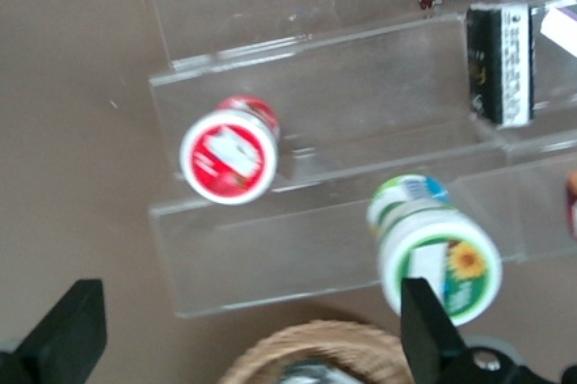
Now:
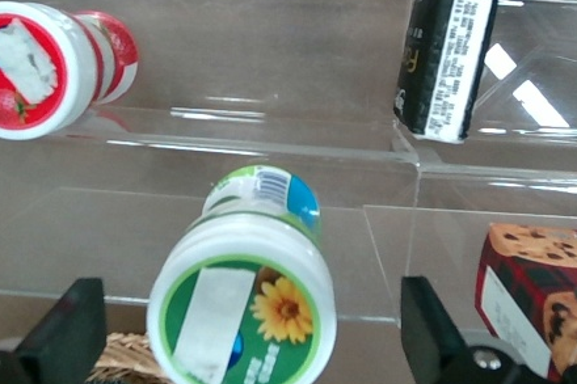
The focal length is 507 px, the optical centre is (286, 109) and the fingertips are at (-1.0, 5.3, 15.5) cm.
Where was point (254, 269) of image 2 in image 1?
[443, 241]
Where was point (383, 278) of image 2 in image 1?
[501, 230]
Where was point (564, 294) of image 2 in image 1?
out of view
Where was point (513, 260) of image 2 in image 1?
out of view
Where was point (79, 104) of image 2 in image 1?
[275, 168]
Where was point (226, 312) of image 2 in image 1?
[432, 270]
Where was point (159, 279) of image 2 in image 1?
[386, 263]
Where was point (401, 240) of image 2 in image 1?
[506, 201]
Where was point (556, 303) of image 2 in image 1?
out of view
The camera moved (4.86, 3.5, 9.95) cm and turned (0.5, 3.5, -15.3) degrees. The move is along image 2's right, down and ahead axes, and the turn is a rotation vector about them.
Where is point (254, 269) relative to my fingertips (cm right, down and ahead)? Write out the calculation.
Match in image 1: (443, 241)
Lens distortion: small
Without the rotation = (443, 241) rotated by (-0.5, -3.5, 15.3) degrees = (370, 276)
Disparity in x = 370 - 254 = 116 px
Pixels from centre = 370 - 286 = 84 px
Depth = (focal length * move right - pixels from centre * move ahead) / disparity = (507 * 4.86 - 84 * 9.95) / 116 = (2464.02 - 835.8) / 116 = 1628.22 / 116 = 14.0 cm
Right of the camera = (x - centre x) * depth / focal length = (254 - 286) * 14.0 / 507 = -0.9 cm
Down from the camera = (y - centre y) * depth / focal length = (269 - 109) * 14.0 / 507 = 4.4 cm
From the fingertips = (right, down, depth) - fingertips = (-0.9, 4.4, 14.0) - (-1.0, 5.3, 15.5) = (0.1, -0.9, -1.5) cm
Between the fingers? maybe
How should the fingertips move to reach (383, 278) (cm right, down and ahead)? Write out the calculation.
Match in image 1: (501, 230)
Lens distortion: small
Without the rotation = (501, 230) rotated by (-0.5, -3.5, 15.3) degrees = (427, 279)
Disparity in x = 427 - 383 = 44 px
Pixels from centre = 427 - 286 = 141 px
Depth = (focal length * move right - pixels from centre * move ahead) / disparity = (507 * 4.86 - 141 * 9.95) / 44 = (2464.02 - 1402.95) / 44 = 1061.07 / 44 = 24.1 cm
Right of the camera = (x - centre x) * depth / focal length = (383 - 286) * 24.1 / 507 = 4.6 cm
Down from the camera = (y - centre y) * depth / focal length = (278 - 109) * 24.1 / 507 = 8.0 cm
From the fingertips = (right, down, depth) - fingertips = (4.6, 8.0, 24.1) - (-1.0, 5.3, 15.5) = (5.6, 2.7, 8.6) cm
Between the fingers? no
